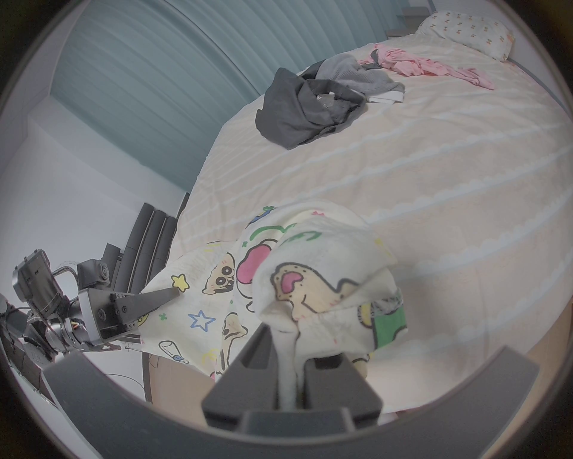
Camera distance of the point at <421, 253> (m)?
Depth: 0.132 m.

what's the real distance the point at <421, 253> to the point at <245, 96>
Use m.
My estimate is 1.655 m.

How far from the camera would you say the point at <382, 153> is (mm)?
About 206 mm from the camera.

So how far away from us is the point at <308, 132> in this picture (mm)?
Approximately 304 mm.

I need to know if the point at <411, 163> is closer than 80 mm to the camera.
no

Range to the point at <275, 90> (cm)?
I'd say 31.0 cm.

